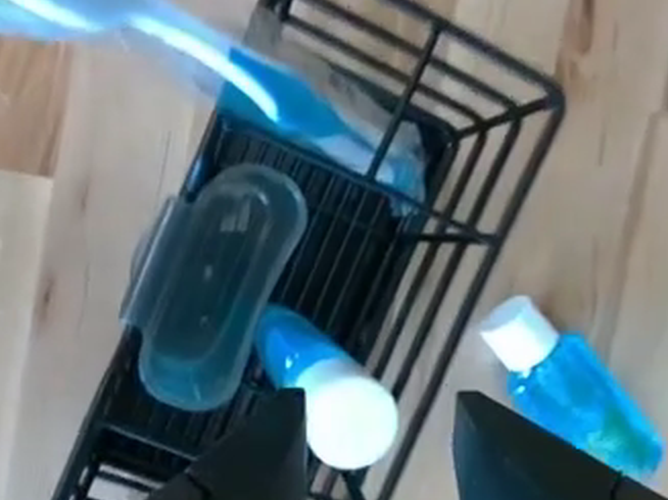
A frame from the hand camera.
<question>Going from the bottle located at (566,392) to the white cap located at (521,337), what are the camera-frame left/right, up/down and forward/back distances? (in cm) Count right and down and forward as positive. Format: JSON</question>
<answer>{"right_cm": -1.9, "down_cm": -2.2, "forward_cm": -0.5}</answer>
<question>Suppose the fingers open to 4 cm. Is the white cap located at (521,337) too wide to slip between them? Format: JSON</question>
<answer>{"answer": false}</answer>
